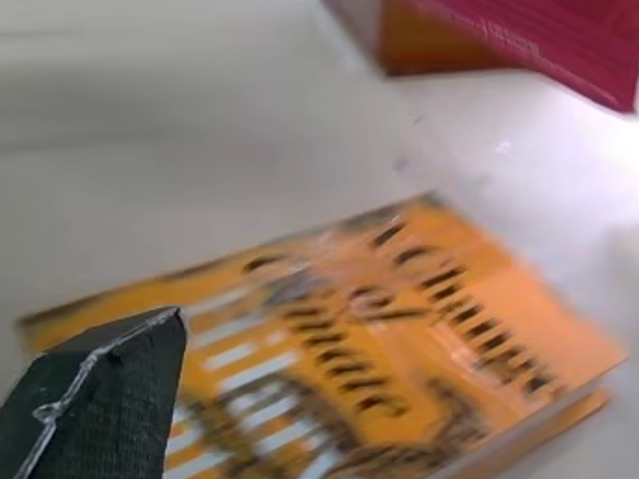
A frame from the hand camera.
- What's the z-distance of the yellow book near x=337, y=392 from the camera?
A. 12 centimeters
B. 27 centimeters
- B.
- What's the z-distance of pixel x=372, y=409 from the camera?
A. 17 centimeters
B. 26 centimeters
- B.
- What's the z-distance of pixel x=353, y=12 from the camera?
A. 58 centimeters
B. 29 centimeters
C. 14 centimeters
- A.
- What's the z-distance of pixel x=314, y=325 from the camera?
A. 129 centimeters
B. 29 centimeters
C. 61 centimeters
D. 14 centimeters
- B.
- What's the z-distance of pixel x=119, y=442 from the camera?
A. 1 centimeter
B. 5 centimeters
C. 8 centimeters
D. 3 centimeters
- C.
